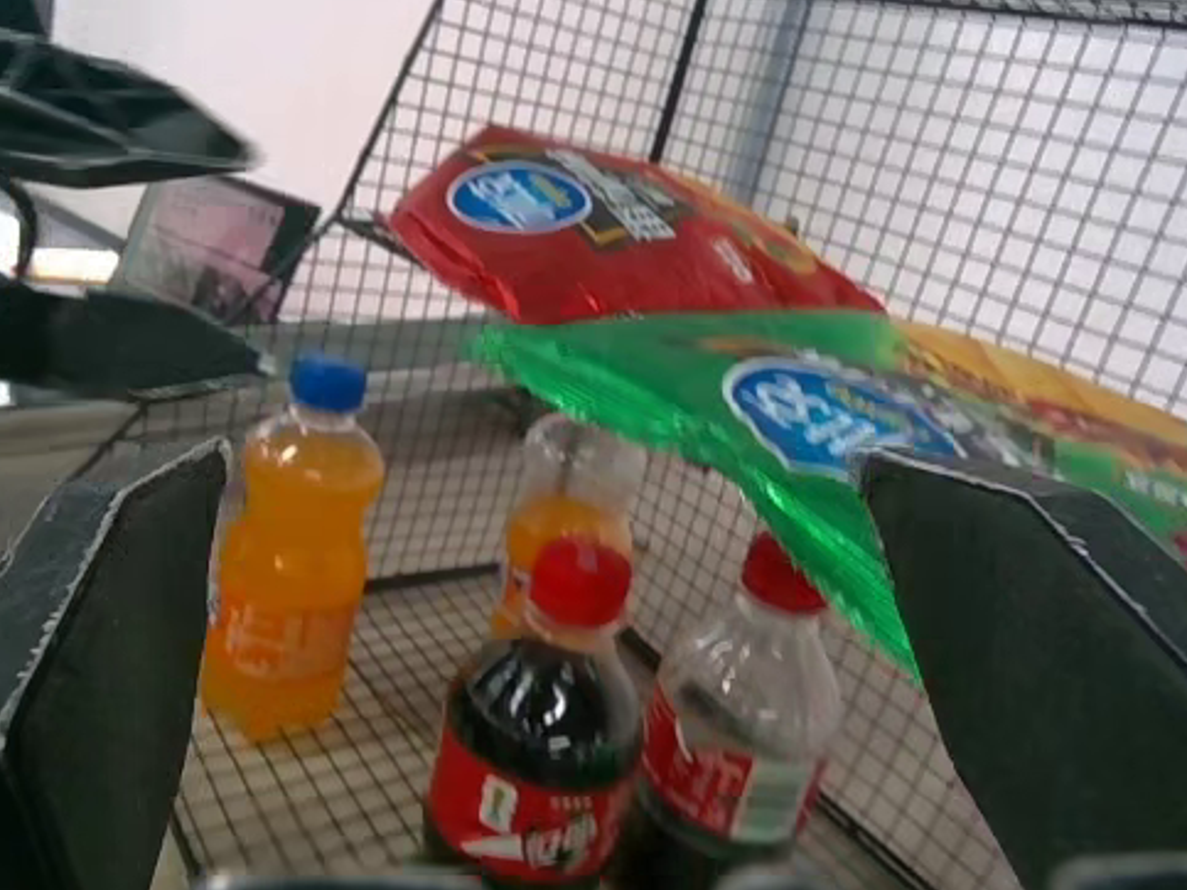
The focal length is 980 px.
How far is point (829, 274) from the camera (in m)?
0.381
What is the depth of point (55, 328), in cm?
22.1
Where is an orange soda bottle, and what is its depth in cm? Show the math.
Pixel: (293, 549)
Opposite edges: (261, 738), (325, 357)
Span in pixels = √((325 − 261)² + (738 − 357)²) = 386 px
Real span ≈ 15.7 cm
Distance = focal length × real span ÷ span in pixels = 980 × 15.7 ÷ 386 = 39.9 cm
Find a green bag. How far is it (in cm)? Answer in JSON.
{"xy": [772, 399], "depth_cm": 20.3}
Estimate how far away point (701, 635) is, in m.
0.330
